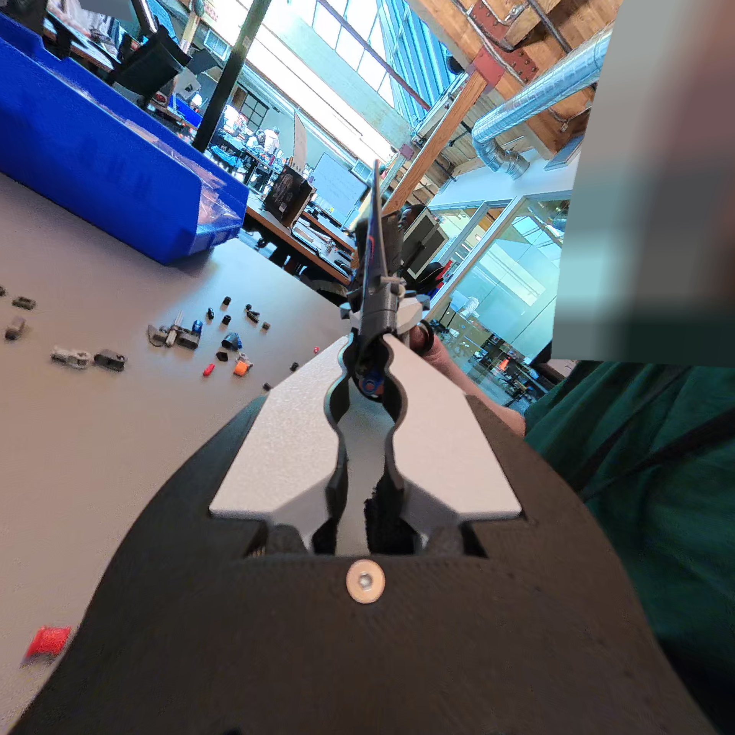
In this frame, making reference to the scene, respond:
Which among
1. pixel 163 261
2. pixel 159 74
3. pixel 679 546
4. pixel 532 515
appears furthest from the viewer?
pixel 159 74

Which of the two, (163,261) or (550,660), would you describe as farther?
(163,261)

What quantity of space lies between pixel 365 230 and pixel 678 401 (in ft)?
1.048

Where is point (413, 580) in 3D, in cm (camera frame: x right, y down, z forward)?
(0.7, 3.4, 4.9)

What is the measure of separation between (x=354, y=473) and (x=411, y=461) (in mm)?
201

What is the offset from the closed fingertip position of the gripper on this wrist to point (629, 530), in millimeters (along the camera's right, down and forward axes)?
(197, 139, 81)

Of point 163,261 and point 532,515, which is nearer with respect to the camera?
point 532,515

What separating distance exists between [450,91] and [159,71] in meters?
3.898

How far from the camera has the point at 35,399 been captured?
0.496 feet

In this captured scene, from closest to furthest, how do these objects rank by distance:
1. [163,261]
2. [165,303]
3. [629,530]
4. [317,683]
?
[317,683] < [629,530] < [165,303] < [163,261]

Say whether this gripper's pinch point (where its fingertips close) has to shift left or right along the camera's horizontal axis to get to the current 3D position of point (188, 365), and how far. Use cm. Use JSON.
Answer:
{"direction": "left", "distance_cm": 13.9}

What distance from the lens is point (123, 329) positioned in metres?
0.227

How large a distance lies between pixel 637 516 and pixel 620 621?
0.258 m

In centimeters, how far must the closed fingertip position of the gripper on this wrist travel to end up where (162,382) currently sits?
15.3

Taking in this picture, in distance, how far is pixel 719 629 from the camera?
169 millimetres

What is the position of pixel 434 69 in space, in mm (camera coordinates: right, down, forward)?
(937, -4174, 4325)

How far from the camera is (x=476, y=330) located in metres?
4.516

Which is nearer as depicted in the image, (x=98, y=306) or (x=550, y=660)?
(x=550, y=660)

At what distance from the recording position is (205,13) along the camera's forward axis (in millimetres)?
4913

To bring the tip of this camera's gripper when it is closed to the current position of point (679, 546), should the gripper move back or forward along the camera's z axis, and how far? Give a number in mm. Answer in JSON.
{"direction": "forward", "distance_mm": 52}

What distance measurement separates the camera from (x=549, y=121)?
350.8 centimetres

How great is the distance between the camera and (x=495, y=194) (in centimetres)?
459.9

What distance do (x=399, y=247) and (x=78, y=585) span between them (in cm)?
35.0

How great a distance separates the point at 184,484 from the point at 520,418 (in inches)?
17.45

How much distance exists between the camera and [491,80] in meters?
3.280

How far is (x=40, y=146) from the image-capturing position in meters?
0.276

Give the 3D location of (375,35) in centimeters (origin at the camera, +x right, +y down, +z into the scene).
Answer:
(12.8, -518.3, 480.7)
